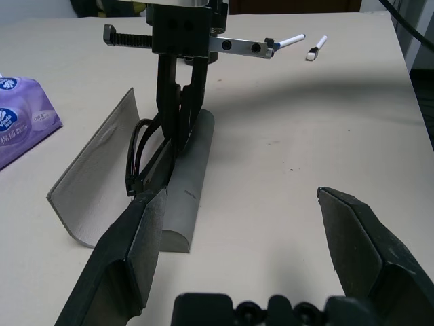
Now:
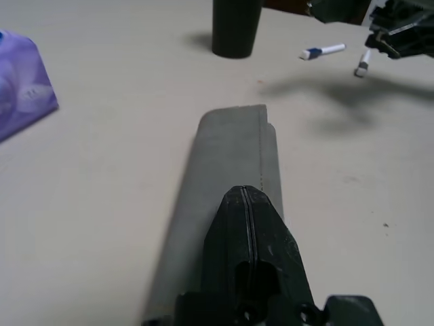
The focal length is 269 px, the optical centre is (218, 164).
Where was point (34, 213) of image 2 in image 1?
[45, 192]
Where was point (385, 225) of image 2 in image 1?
[290, 169]
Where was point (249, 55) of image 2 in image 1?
[214, 59]
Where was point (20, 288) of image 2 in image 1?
[36, 231]
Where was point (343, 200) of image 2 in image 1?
[261, 156]
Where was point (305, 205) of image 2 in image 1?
[230, 164]
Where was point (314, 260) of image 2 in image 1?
[226, 197]
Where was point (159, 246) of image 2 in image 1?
[121, 199]
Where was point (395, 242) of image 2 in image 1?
[292, 179]
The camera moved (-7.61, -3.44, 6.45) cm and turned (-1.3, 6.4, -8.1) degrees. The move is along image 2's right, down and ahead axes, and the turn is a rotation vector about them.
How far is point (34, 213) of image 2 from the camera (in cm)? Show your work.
Same point in image 1: (45, 192)
Lens distortion: small
With the camera's turn undone = (45, 192) rotated by (1.3, -6.4, 8.1) degrees = (-3, 159)
Disparity in y = 159 − 213 = -54 px
Pixels from centre = 159 − 164 = -5 px
Depth = (focal length × move down − pixels from centre × move ahead) ÷ disparity = (269 × (-3.44) − (-5) × 6.45) ÷ (-54) = (-925.36 − (-32.25)) ÷ (-54) = -893.11 ÷ (-54) = 16.5 cm
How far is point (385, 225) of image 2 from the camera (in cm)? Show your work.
Same point in image 1: (290, 169)
Lens distortion: small
With the camera's turn undone = (290, 169) rotated by (1.3, -6.4, 8.1) degrees = (258, 171)
Disparity in x = 258 − 385 = -127 px
Pixels from centre = 258 − 218 = 40 px
Depth = (focal length × move right − pixels from centre × move ahead) ÷ disparity = (269 × (-7.61) − 40 × 6.45) ÷ (-127) = (-2047.09 − 258) ÷ (-127) = -2305.09 ÷ (-127) = 18.2 cm
